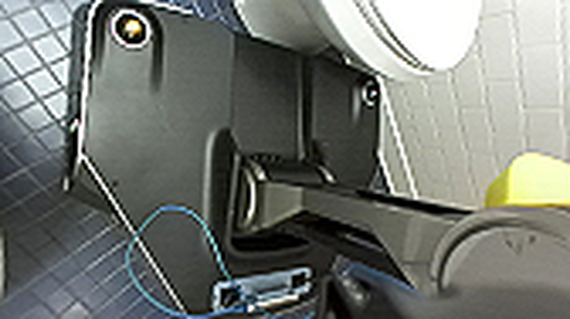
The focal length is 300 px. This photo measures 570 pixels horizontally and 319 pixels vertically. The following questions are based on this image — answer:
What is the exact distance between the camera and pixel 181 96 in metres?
0.508

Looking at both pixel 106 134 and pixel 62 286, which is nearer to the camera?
pixel 106 134

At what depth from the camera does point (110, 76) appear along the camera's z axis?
44.9cm

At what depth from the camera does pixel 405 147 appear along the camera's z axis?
3.770ft

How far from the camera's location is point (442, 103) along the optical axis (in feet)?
3.005

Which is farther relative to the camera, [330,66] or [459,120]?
[459,120]

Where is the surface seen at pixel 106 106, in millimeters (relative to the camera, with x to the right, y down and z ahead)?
(-257, -91, 449)

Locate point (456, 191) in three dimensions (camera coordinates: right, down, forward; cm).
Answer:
(63.1, 8.5, 108.7)

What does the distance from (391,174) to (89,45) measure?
1.150 m

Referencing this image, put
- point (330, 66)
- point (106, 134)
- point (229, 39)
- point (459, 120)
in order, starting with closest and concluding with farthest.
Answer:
1. point (106, 134)
2. point (229, 39)
3. point (330, 66)
4. point (459, 120)

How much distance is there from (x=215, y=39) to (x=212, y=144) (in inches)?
7.40

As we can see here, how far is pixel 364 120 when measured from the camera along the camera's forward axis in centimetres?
75.2

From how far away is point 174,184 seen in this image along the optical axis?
0.500 metres

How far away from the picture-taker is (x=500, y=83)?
757 mm

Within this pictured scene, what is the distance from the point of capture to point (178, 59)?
50.2 centimetres

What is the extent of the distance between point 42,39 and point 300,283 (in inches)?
29.15

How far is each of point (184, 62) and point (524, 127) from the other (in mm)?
836

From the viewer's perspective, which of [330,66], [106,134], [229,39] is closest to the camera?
[106,134]

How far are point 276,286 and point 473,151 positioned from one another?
0.744 meters

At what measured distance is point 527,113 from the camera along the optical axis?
0.752 m

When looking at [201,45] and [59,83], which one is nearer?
[201,45]

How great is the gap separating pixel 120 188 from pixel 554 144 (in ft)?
3.173

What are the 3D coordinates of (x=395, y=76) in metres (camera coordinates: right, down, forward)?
(0.235, -0.188, 0.623)
